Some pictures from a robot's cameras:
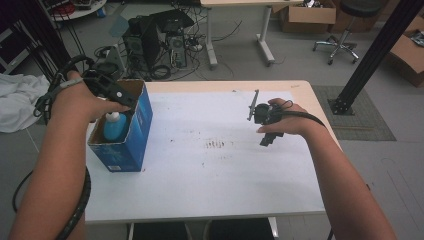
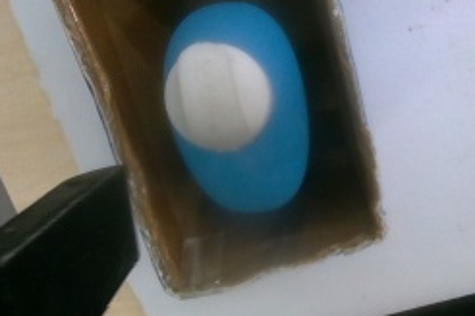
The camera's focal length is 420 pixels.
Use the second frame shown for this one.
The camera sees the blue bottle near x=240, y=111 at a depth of 4.9in.
